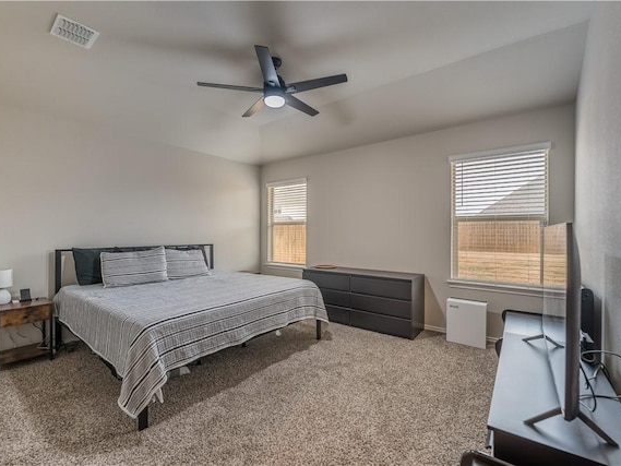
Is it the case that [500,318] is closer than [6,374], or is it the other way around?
[6,374]

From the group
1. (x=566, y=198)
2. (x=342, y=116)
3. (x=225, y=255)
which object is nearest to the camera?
(x=566, y=198)

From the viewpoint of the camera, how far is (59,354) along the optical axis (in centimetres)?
315

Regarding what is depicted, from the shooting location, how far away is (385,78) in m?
3.21

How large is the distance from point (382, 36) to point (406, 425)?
9.72 feet

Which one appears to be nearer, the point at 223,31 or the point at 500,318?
the point at 223,31

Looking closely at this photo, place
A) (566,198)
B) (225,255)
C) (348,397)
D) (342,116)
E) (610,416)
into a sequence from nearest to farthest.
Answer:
(610,416) → (348,397) → (566,198) → (342,116) → (225,255)

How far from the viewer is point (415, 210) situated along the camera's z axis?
13.7 ft

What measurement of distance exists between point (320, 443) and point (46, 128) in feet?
13.7

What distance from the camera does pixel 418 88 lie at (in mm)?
3313

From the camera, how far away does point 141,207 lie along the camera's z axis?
4174 millimetres

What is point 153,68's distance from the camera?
2998 millimetres

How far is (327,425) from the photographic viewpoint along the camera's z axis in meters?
2.05

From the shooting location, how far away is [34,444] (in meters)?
1.82

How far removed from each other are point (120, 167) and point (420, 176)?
399 centimetres

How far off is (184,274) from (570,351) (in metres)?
3.88

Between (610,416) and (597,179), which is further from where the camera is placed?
(597,179)

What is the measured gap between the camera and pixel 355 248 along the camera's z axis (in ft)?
15.6

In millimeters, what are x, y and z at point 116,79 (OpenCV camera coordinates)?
(-2043, -1615, 3145)

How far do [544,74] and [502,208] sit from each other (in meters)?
1.38

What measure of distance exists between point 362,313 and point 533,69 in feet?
10.3

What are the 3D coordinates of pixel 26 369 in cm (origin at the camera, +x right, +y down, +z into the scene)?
(-268, 129, 280)

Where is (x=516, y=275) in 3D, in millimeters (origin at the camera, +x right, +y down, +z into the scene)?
(2318, 480, 3502)
